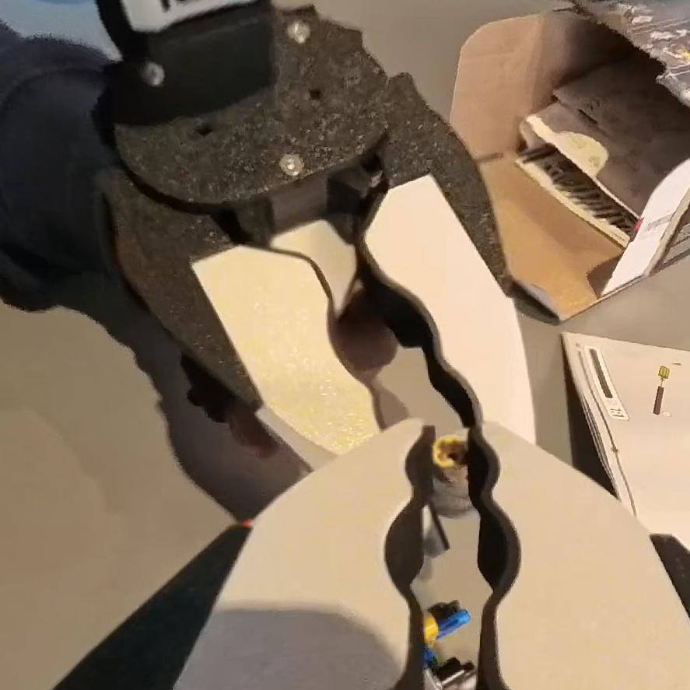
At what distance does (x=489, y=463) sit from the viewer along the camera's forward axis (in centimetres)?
10.8

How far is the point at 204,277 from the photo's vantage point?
16.8cm

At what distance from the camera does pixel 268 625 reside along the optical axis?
2.99 inches

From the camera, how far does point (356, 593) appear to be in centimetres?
8.0

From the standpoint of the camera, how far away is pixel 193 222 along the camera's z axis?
0.17m

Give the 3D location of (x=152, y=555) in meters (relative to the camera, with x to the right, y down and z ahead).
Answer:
(-0.073, 0.085, 0.248)

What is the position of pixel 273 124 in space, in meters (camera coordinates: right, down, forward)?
(-0.016, -0.053, 0.182)

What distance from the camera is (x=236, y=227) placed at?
0.596 ft

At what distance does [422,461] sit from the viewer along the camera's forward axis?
117mm

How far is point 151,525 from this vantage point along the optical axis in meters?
0.26

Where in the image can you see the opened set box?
(677, 142)
